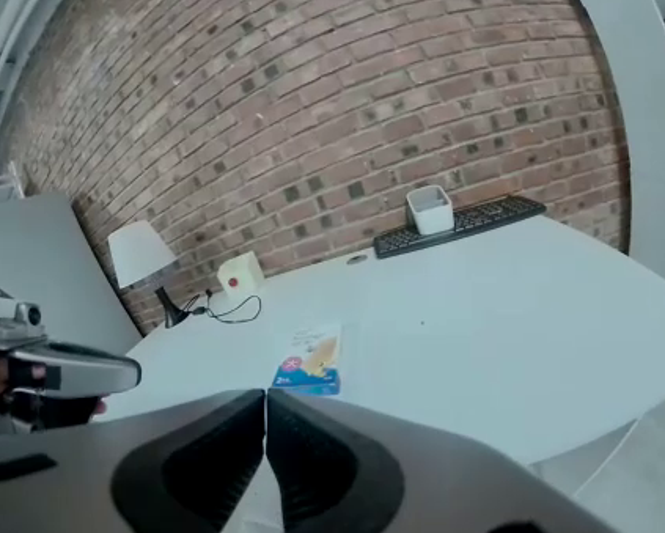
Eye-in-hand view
Where along the depth axis is the packet near 312,359, counting from the camera in cm?
Answer:
31.2 centimeters
Assess if the spot at pixel 169,448 is at a larger distance from the camera than the spot at pixel 379,194. True or false?
Answer:
false
The spot at pixel 181,318 and the spot at pixel 469,321: which of them is farther from the lens?
Answer:
the spot at pixel 181,318
The spot at pixel 216,385 or the spot at pixel 135,187: which one is nearer the camera?
Answer:
the spot at pixel 216,385
